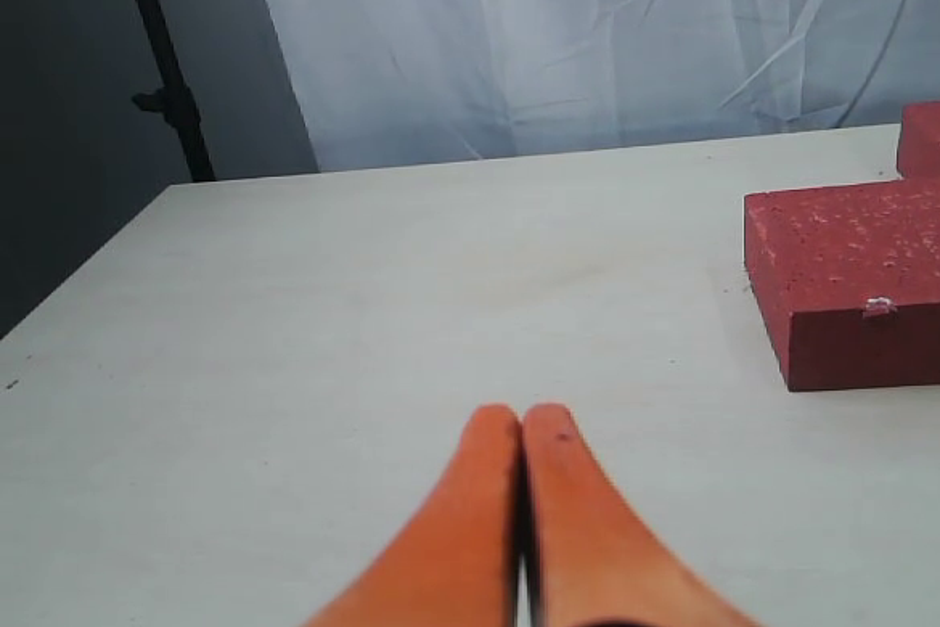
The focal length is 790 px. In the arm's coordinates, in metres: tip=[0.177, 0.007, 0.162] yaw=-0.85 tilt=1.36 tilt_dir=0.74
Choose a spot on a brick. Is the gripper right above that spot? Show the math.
Brick: at (890, 283)
Spot straight below the gripper: below the image
Error right in the image ≈ 0.167 m
Error up in the image ≈ 0.226 m
Image right, in the arm's axes = (cos(yaw), sin(yaw)) = (cos(-0.85), sin(-0.85)) = (0.660, -0.751)
Image up, in the arm's axes = (-sin(yaw), cos(yaw)) = (0.751, 0.660)
Move = error right × image right + error up × image up = 0.167 × (0.660, -0.751) + 0.226 × (0.751, 0.660) = (0.280, 0.024) m
Target = tip + move = (0.177, 0.007) + (0.280, 0.024) = (0.457, 0.031) m
Length of the move = √(0.280² + 0.024²) = 0.281 m
Lined up (within 0.02 m)? 0.281 ≥ 0.02, so no
